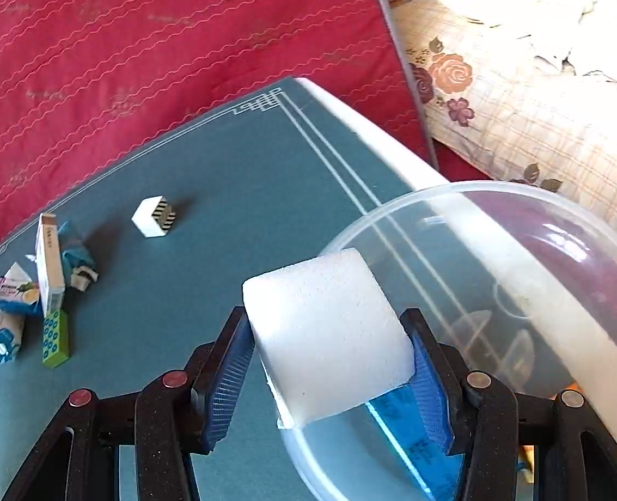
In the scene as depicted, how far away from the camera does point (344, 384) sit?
99 mm

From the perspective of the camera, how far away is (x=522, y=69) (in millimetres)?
653

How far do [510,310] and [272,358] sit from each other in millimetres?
156

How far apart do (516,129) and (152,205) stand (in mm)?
823

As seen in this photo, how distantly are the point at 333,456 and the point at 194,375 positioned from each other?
9.4cm

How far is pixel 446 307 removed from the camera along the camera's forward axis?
196 mm

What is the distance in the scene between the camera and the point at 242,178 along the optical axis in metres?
0.360

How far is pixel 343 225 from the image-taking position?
27.0cm

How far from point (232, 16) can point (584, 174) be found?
0.861 metres

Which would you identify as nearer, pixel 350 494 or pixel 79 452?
pixel 79 452

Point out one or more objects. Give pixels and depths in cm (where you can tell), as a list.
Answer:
- white foam block (330, 332): 10.6 cm
- floral cover (597, 141): 53.0 cm
- clear plastic bowl (569, 294)

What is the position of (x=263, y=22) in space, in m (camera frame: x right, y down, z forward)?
(-0.099, -0.470, 0.575)

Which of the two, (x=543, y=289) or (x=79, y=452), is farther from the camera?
(x=543, y=289)

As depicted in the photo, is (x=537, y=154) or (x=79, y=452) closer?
(x=79, y=452)

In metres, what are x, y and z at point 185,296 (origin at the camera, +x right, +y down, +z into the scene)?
(-0.103, 0.040, 0.268)

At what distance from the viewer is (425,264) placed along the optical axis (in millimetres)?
222

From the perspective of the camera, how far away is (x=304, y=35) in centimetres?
61.0

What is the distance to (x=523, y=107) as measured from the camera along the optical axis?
0.666 metres
